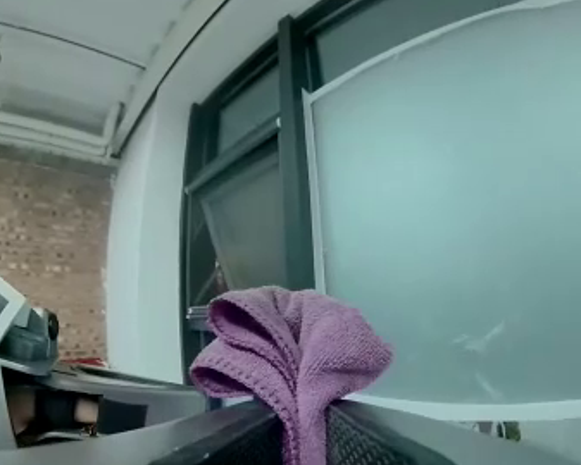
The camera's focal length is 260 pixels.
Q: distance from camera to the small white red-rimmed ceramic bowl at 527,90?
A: I can't answer that: there isn't a small white red-rimmed ceramic bowl in the photo.
